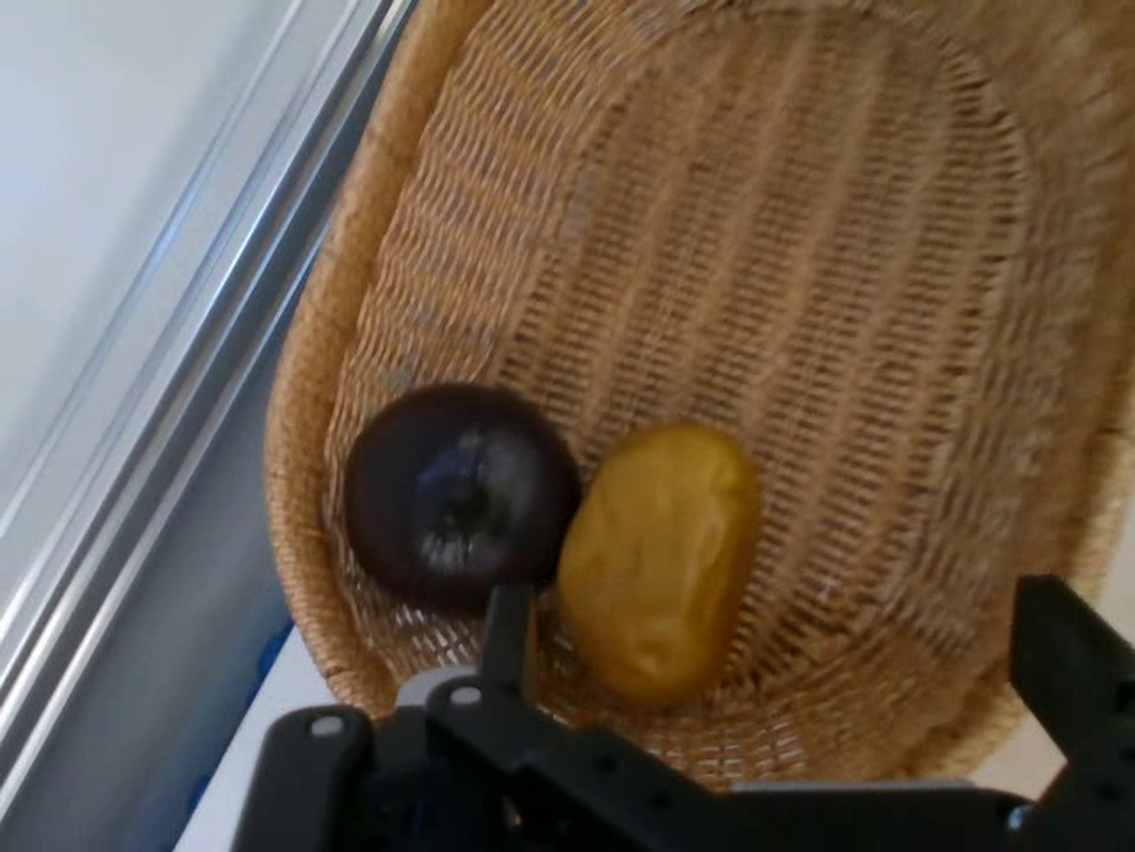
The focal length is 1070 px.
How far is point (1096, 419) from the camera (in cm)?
29.7
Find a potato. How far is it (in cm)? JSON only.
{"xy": [662, 554], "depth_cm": 33.4}
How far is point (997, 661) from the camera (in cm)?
31.1
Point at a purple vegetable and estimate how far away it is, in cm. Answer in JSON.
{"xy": [461, 496], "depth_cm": 34.3}
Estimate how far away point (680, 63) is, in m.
0.43
